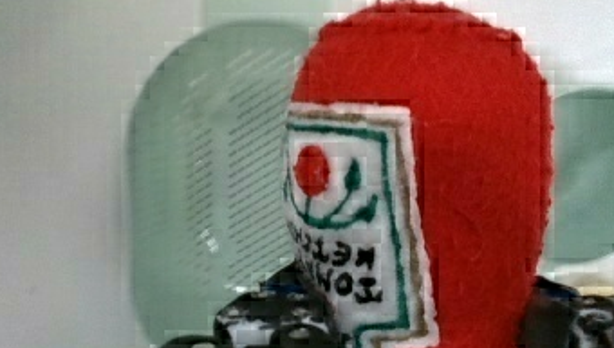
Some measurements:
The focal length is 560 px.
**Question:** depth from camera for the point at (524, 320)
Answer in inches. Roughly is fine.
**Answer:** Around 6in.

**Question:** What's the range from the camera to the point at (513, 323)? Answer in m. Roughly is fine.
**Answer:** Looks like 0.15m.

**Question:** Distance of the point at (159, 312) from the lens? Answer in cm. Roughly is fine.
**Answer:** Approximately 38cm.

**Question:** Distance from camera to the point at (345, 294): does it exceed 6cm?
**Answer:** yes

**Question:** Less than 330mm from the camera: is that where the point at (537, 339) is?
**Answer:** yes

